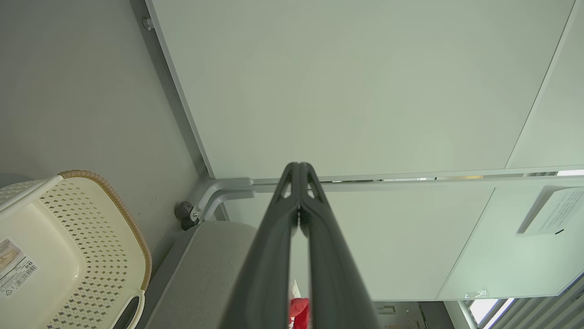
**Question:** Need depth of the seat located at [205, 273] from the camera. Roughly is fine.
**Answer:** 0.63 m, roughly.

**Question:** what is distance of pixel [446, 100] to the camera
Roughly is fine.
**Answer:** 0.74 m.

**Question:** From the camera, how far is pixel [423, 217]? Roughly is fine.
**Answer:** Roughly 1.04 m from the viewpoint.

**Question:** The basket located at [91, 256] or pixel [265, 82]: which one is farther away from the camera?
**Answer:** Farther: pixel [265, 82]

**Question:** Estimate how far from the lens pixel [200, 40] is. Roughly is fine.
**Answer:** The camera is 0.67 m from pixel [200, 40].

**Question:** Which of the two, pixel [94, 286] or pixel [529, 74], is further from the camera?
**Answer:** It would be pixel [529, 74].

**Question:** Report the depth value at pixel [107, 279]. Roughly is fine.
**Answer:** 0.47 m, roughly.

